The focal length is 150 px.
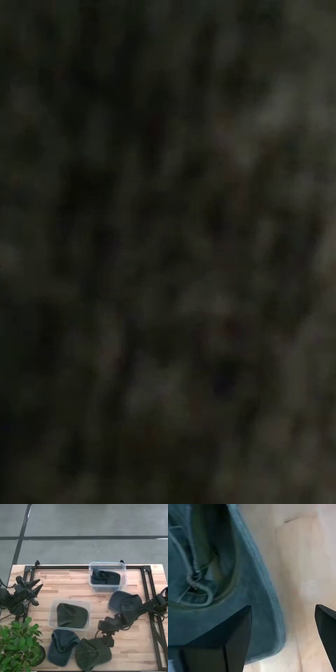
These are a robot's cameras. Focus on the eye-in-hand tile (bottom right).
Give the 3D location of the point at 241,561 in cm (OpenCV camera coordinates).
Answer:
(-1.1, -2.8, 16.7)

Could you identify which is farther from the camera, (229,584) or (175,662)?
(229,584)

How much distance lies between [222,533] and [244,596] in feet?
0.252

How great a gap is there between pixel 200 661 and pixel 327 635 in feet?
0.231

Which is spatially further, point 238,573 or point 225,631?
point 238,573

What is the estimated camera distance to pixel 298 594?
0.474 ft

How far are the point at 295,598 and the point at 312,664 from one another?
0.064 meters

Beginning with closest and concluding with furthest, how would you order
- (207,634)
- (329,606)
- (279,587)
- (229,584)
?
(207,634) < (329,606) < (279,587) < (229,584)

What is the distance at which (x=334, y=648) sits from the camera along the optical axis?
0.076 meters

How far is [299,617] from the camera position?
5.65 inches

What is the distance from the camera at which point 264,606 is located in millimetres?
158

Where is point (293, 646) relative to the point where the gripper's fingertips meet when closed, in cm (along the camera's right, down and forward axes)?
(1.5, 3.9, 3.9)

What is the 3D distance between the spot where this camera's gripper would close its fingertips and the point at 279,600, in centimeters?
4.9

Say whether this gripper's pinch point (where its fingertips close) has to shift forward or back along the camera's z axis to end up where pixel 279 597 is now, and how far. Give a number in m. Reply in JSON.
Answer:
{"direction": "forward", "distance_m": 0.048}

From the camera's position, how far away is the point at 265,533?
165mm

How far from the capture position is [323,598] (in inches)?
5.22

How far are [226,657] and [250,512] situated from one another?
161mm

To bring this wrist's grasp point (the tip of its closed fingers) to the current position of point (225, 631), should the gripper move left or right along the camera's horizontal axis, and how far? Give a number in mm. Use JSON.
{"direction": "left", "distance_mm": 37}

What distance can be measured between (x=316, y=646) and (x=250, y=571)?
0.326 feet

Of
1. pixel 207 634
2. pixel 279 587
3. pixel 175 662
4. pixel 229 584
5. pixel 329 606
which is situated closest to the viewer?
pixel 175 662

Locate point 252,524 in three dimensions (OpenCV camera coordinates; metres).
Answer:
(0.001, -0.072, 0.174)

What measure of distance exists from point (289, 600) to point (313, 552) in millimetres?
52

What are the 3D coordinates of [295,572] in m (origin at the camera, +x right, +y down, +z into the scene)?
(0.043, -0.016, 0.147)

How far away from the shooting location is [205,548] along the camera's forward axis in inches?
7.09

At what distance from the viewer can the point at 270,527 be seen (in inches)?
6.39

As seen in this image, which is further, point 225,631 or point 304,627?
point 304,627

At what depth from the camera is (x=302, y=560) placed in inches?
5.66
